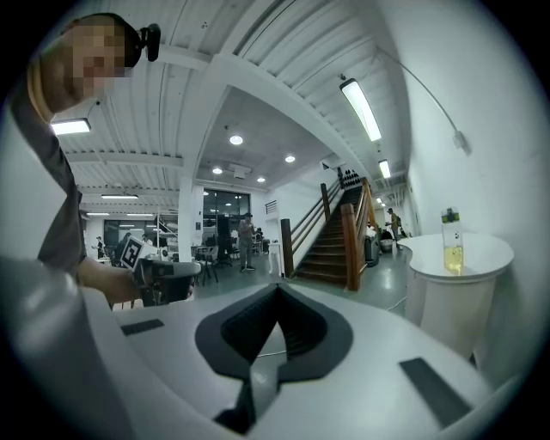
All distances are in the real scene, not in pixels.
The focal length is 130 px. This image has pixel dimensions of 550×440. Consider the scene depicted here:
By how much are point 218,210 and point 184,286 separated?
25.772 ft

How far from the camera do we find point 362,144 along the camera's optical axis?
2216mm

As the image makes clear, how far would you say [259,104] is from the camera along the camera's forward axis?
11.545 feet

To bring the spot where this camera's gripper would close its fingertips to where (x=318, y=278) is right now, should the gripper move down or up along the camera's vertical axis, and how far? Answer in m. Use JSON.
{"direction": "down", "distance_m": 1.040}

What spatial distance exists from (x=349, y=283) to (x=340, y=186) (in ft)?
17.40

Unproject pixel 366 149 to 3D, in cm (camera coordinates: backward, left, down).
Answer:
(-236.8, -201.0, -158.5)

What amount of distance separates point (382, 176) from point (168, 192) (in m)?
7.29

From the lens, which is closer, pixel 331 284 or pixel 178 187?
pixel 331 284

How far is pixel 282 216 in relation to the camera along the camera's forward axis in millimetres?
2938

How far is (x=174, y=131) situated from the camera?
1.46 m

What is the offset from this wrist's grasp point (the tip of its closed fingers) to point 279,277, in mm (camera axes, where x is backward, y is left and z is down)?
(-2712, -53, 1267)

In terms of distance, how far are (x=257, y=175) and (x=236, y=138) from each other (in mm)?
3884

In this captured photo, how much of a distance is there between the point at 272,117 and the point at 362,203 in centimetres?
439.8

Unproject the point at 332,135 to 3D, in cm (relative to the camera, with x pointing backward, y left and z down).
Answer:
(-171.6, -85.0, -132.3)

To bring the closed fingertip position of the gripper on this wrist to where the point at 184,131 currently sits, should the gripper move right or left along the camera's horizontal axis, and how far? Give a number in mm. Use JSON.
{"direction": "left", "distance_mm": 1463}

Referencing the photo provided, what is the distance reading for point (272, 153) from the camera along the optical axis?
6467mm

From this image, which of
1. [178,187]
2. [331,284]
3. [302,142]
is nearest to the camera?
[331,284]

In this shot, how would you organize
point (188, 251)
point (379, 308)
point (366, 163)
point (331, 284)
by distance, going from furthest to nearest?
point (366, 163), point (188, 251), point (331, 284), point (379, 308)

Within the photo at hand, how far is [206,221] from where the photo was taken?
683.3cm

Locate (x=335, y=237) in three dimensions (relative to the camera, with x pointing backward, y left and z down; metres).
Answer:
(-3.137, -1.489, 0.458)

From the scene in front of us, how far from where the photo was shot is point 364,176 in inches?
130.99

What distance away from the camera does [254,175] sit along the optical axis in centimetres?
850.5

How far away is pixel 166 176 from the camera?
2635 millimetres

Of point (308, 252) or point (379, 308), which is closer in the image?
point (379, 308)

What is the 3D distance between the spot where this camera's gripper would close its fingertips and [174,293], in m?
0.28

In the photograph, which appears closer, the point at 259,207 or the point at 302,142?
the point at 302,142

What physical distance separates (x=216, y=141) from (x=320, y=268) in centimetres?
647.3
